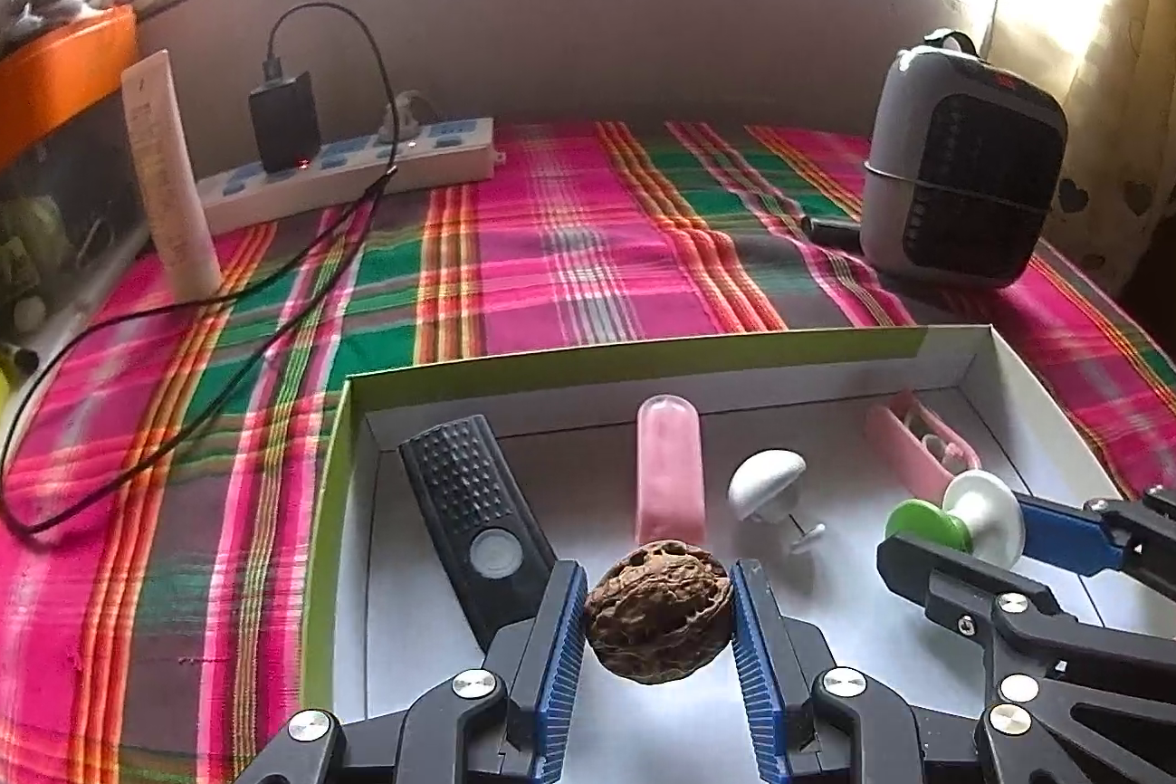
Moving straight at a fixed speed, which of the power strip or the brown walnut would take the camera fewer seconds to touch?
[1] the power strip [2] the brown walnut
2
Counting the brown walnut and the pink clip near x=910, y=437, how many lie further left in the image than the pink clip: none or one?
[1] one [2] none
1
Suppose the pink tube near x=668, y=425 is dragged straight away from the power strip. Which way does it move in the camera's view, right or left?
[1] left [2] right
2
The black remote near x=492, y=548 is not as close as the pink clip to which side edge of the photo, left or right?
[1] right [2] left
1
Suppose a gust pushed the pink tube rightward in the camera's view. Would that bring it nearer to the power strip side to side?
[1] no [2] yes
1
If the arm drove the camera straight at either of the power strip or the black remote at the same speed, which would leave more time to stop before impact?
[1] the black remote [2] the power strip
2
